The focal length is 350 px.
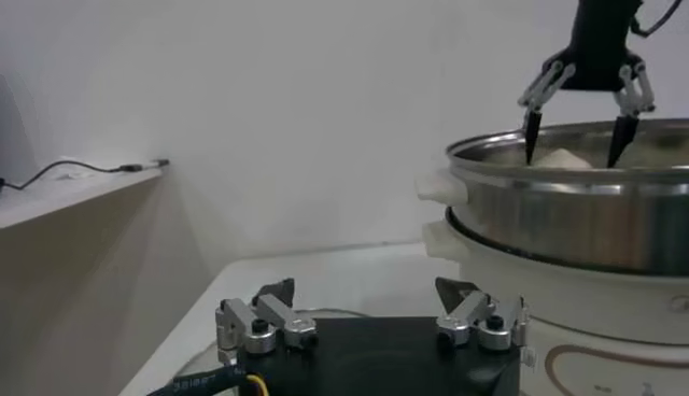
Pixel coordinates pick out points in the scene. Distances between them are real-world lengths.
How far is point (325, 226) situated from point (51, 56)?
610 millimetres

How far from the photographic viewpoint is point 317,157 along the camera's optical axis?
683mm

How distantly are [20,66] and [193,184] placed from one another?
38.4 centimetres

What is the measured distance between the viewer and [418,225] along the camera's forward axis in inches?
27.84

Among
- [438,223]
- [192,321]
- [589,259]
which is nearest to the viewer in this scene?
[589,259]

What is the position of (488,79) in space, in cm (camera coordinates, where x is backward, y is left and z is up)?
(-62.8, -25.1, 21.8)

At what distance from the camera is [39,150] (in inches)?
27.81

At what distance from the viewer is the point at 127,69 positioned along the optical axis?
0.658 meters

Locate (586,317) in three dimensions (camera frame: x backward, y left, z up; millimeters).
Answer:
(-262, -178, -87)

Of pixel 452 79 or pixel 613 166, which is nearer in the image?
pixel 613 166

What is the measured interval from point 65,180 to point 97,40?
0.874 feet

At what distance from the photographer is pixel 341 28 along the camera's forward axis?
2.035ft

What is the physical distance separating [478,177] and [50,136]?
817 millimetres

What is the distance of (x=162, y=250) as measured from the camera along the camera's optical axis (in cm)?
74.9

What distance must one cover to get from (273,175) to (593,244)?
1.832 ft

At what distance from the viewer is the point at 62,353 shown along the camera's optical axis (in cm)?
83.1

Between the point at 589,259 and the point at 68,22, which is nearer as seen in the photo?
the point at 589,259

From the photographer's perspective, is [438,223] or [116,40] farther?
[116,40]

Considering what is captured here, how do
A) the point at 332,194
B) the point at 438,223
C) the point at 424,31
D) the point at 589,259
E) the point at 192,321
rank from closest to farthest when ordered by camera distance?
the point at 589,259 < the point at 438,223 < the point at 192,321 < the point at 424,31 < the point at 332,194

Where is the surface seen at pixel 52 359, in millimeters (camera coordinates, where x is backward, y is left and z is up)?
(-837, 707, -378)

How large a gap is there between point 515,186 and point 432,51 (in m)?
0.435

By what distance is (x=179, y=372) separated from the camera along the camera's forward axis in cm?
41.4

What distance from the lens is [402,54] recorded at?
0.626 m
